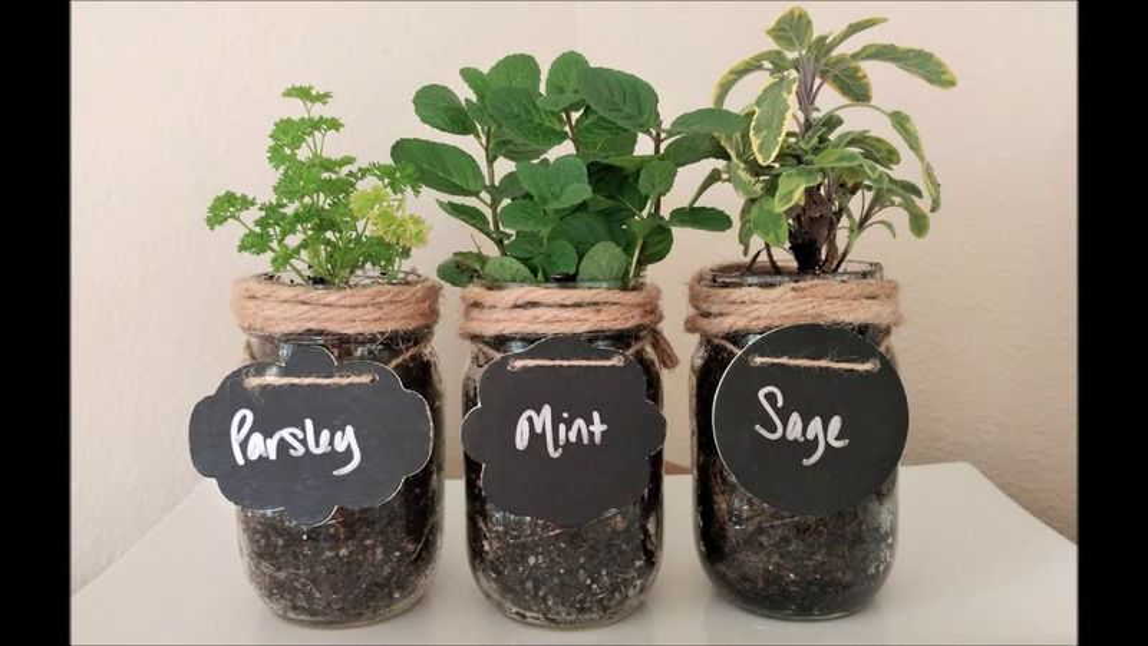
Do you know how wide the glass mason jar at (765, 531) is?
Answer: 7.6 cm
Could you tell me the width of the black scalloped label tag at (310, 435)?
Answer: 8.8 cm
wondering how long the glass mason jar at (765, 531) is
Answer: 13.5 cm
